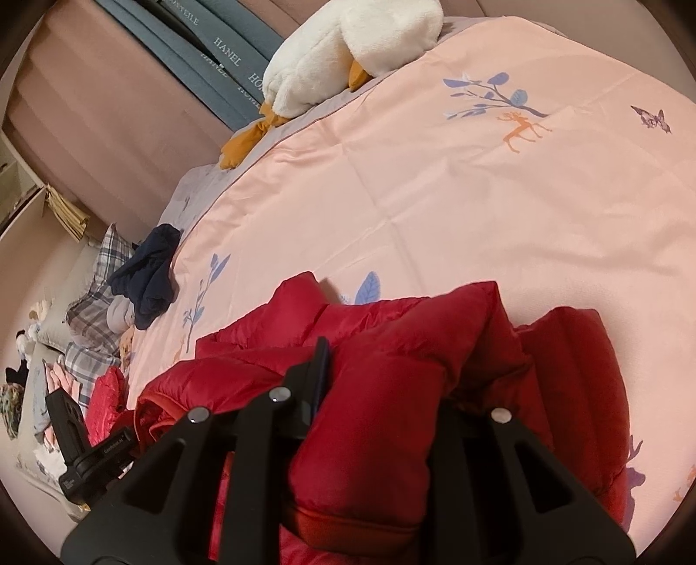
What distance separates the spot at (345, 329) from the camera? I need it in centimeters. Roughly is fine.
17
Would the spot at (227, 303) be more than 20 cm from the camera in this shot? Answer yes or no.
Yes.
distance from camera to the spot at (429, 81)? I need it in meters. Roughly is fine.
0.35
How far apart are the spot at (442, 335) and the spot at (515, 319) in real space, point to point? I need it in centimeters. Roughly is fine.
8
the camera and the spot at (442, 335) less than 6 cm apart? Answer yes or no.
No.
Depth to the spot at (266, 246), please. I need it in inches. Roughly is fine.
15
